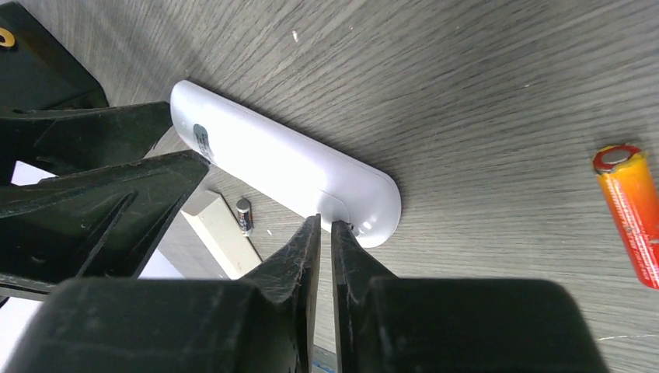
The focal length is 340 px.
Compared with the jaws, is the orange battery at pixel (621, 159) on the left or the right?
Right.
How far should I advance the hand so its fingertips are level with the dark grey battery at pixel (243, 206) in mm?
67 millimeters.
Is the dark grey battery at pixel (243, 206) found on the right side of the jaws from the camera's view? True or false?
False.
